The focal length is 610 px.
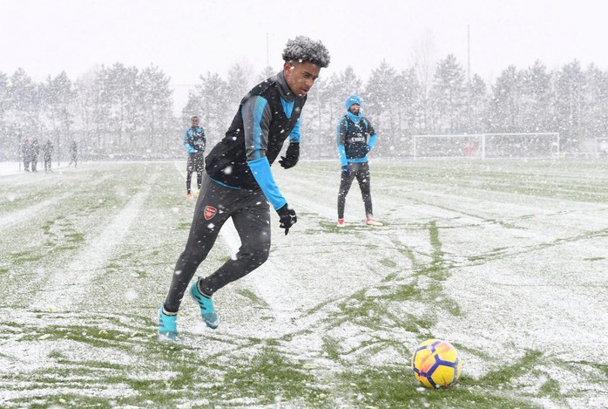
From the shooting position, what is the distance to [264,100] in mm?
3471

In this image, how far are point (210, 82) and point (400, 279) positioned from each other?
71.5 m

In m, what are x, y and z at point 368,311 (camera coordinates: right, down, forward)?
(0.47, 0.78, 4.46)

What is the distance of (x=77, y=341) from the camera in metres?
3.80

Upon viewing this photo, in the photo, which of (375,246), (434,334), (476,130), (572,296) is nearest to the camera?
(434,334)

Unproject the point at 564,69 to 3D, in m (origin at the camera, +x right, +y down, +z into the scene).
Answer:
(32.74, -16.94, 76.62)

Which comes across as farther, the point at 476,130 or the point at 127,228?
the point at 476,130

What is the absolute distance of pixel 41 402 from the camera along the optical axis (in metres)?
2.87

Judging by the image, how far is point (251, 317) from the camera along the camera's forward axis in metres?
4.38

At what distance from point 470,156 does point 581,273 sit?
5384 cm

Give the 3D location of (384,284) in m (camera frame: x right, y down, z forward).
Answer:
(0.70, 0.70, 5.34)

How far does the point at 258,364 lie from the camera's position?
11.1 feet

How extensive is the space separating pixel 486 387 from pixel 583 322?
1.47m

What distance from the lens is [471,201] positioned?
1315cm

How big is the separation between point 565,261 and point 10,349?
519cm

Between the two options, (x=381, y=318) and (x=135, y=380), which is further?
(x=381, y=318)

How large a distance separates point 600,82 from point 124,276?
3374 inches

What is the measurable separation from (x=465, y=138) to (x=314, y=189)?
49200 mm

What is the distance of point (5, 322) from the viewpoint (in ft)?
13.8

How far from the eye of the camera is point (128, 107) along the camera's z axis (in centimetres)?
7581

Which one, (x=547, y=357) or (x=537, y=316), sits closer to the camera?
(x=547, y=357)

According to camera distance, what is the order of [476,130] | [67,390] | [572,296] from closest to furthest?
[67,390]
[572,296]
[476,130]

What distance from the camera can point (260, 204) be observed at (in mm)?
3893
